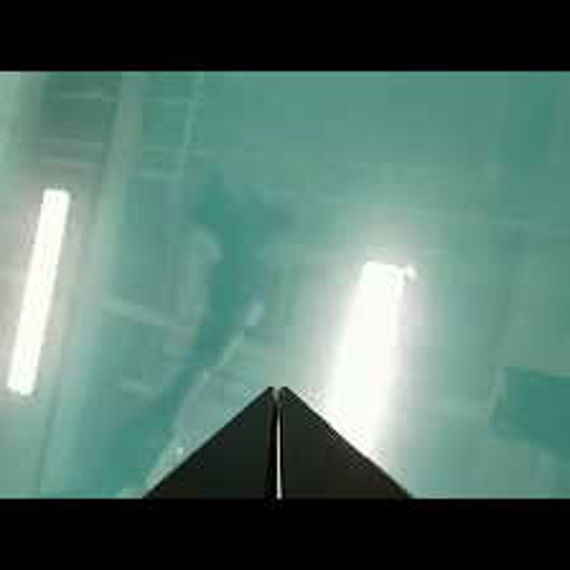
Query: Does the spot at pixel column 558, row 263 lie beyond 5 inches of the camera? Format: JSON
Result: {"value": true}
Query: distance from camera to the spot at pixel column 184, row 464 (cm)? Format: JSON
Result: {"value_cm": 12}
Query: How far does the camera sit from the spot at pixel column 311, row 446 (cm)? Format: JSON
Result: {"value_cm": 12}
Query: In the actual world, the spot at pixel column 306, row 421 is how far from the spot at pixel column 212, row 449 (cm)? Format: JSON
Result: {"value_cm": 3}
